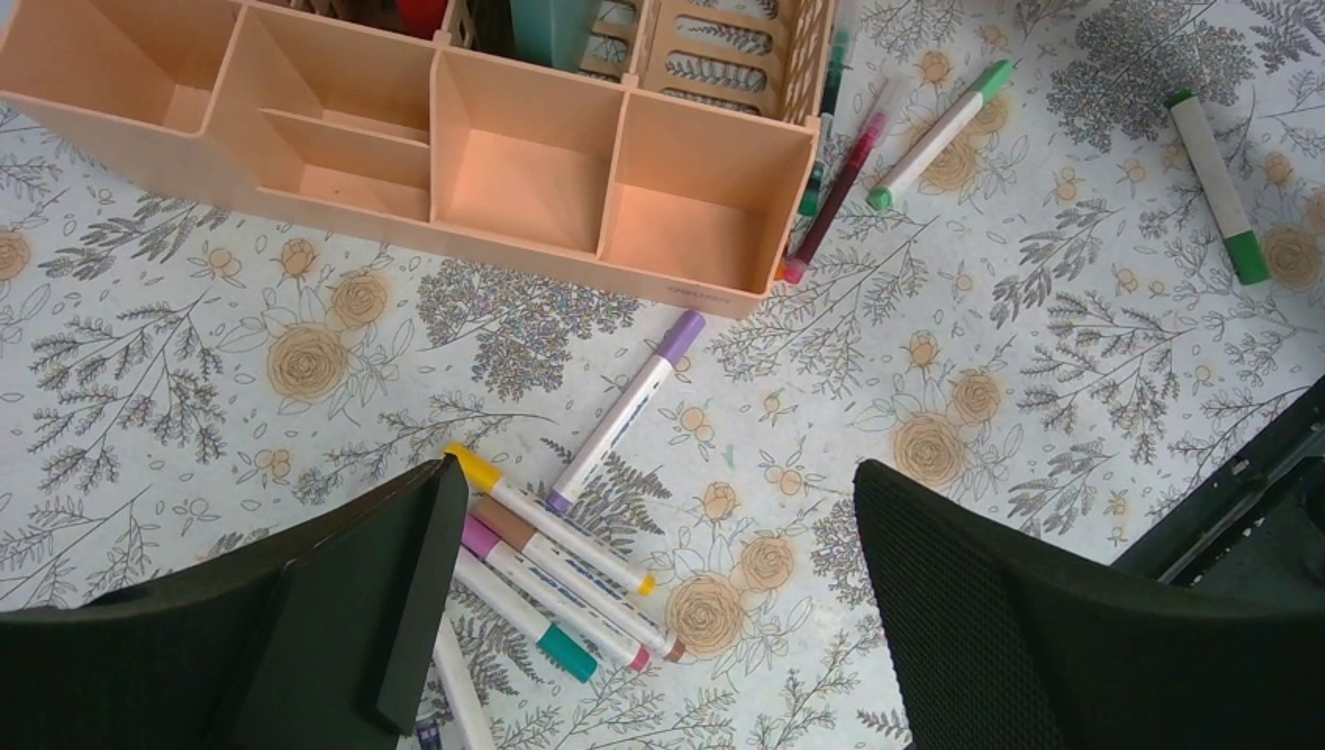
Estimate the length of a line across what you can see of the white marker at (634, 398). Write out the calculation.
True span: about 12.3 cm
Opposite edges: (551, 510), (699, 314)
Span in pixels = sqrt((699 - 551)^2 + (510 - 314)^2) = 246 px
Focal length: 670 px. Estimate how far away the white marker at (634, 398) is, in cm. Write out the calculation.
Distance from the camera = focal length * true span / span in pixels = 670 * 12.3 / 246 = 33.5 cm
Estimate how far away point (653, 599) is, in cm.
33.5
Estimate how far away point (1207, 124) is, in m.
0.394
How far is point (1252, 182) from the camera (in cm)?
40.3
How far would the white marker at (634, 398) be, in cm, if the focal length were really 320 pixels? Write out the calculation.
Distance from the camera = focal length * true span / span in pixels = 320 * 12.3 / 246 = 16.0 cm
